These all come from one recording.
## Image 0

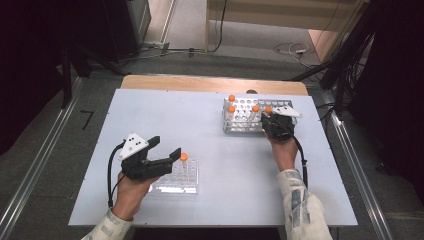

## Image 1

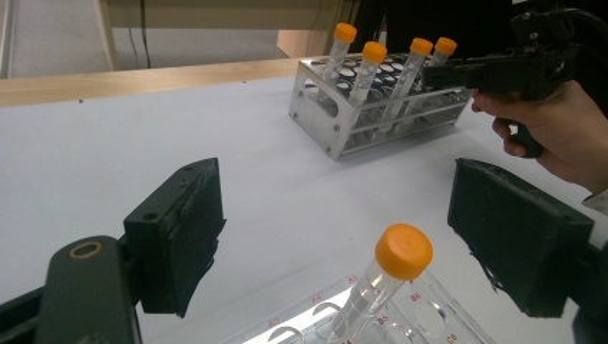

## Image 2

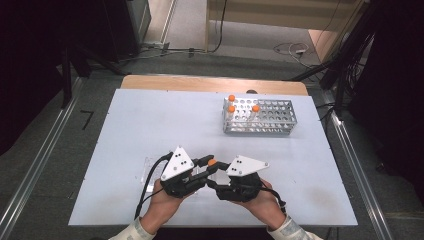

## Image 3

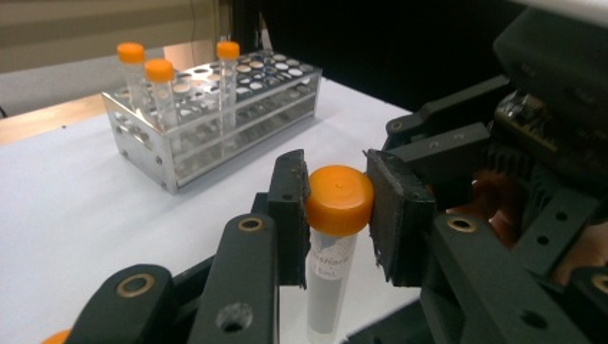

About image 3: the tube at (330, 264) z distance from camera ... 11.3 cm.
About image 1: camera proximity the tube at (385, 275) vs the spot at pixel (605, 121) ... The tube at (385, 275).
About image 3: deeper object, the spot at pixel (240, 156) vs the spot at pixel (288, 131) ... The spot at pixel (288, 131).
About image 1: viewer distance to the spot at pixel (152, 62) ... 184.1 cm.
